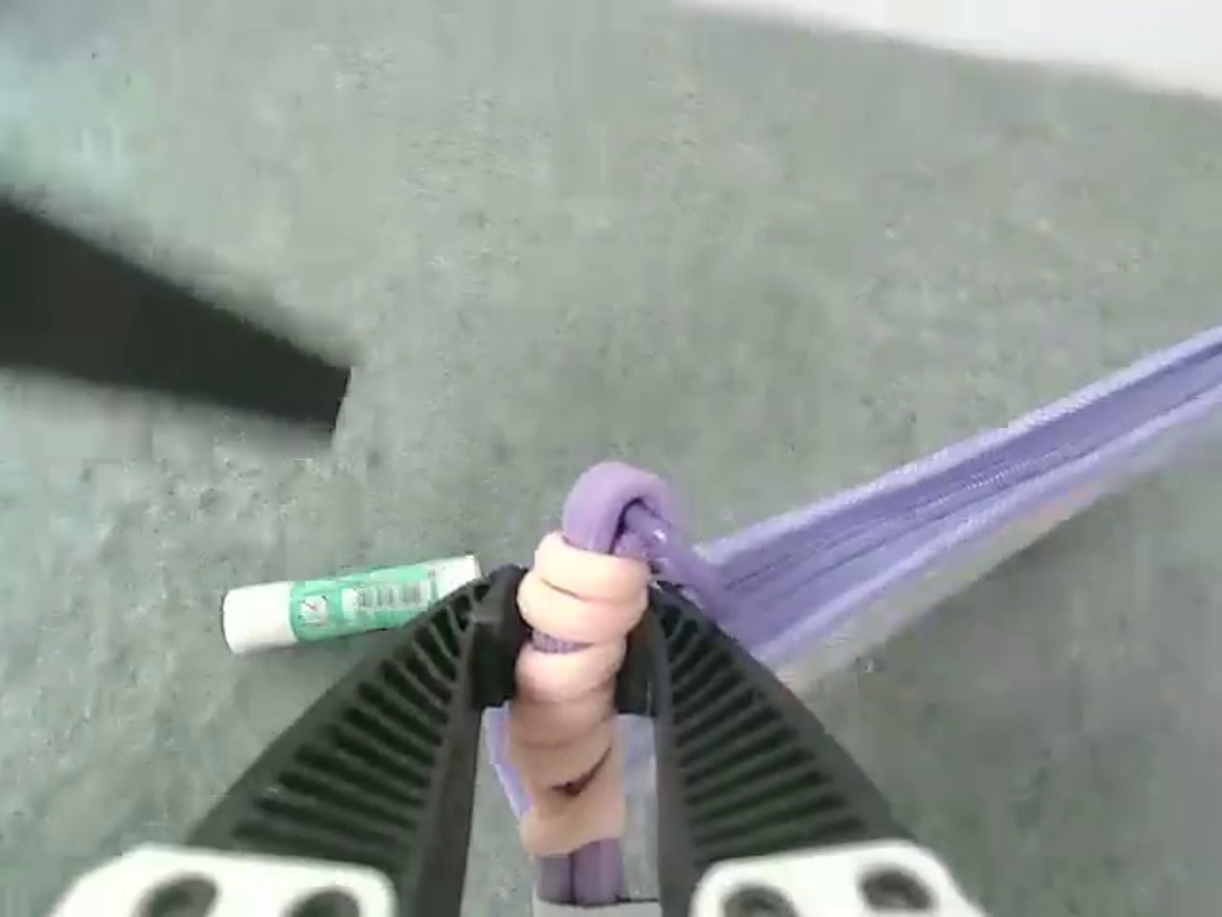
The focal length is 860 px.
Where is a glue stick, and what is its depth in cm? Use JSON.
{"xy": [350, 602], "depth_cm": 27.8}
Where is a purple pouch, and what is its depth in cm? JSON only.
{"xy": [915, 516], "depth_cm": 16.0}
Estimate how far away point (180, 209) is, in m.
0.375
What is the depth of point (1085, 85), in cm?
41.6
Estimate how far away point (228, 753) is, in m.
0.267
